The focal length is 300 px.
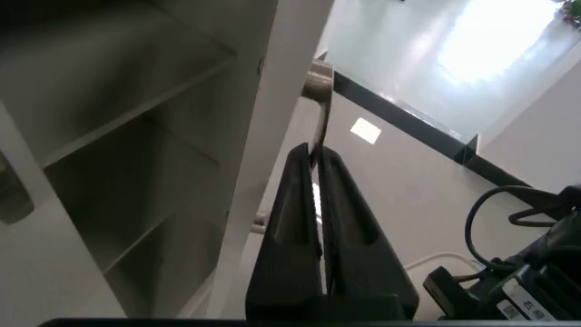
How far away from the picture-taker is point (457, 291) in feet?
0.832

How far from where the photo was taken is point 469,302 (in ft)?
0.799
